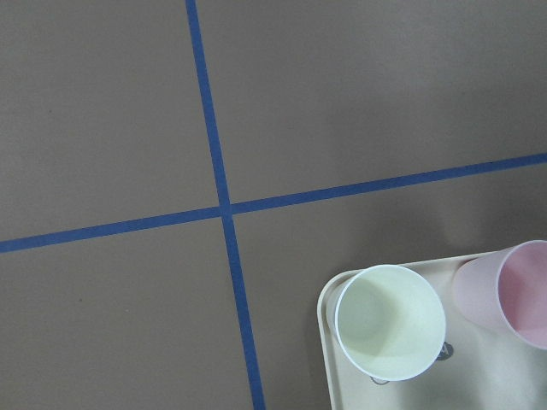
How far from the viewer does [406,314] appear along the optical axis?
0.34 meters

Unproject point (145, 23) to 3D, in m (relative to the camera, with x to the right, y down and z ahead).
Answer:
(-0.130, -0.187, 0.403)

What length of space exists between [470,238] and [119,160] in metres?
0.34

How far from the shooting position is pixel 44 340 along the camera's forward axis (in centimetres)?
33.8

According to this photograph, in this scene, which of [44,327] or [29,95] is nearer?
[44,327]

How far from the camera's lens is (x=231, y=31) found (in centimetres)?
40.6

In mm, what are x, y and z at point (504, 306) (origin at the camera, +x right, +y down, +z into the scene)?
(204, 87, 350)

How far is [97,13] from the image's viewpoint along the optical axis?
1.320ft

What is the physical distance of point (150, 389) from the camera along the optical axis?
334 mm

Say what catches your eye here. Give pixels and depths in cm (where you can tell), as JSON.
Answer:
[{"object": "pale green cup", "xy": [391, 321], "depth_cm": 35.1}, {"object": "pink cup", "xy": [513, 295]}]

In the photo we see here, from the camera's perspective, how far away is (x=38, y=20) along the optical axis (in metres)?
0.40

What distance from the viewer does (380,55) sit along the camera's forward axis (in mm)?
408

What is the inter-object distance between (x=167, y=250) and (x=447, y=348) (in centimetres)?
26.4

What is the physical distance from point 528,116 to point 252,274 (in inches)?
12.62

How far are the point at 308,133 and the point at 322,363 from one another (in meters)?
0.21

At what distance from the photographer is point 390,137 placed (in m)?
0.39

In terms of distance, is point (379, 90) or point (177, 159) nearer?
point (177, 159)
